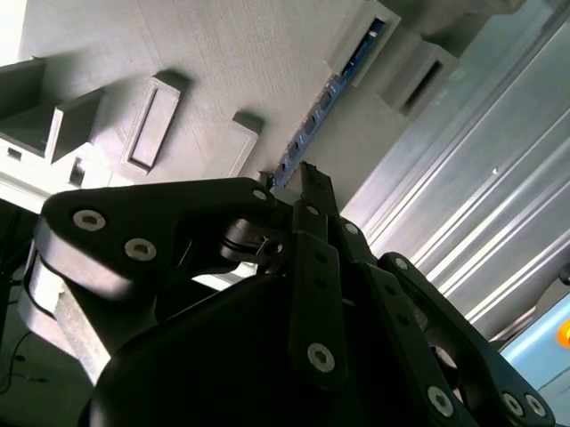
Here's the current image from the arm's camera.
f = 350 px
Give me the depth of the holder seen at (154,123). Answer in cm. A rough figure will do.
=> Close to 20 centimetres.
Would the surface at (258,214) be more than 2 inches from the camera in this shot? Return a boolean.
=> true
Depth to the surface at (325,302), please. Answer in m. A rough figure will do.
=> 0.08 metres, roughly.
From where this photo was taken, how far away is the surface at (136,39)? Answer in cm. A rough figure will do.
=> The depth is 18 centimetres.
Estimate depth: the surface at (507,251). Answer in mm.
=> The camera is 255 millimetres from the surface at (507,251).
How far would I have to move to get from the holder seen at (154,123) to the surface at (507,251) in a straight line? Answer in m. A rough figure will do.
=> Somewhere around 0.25 metres.
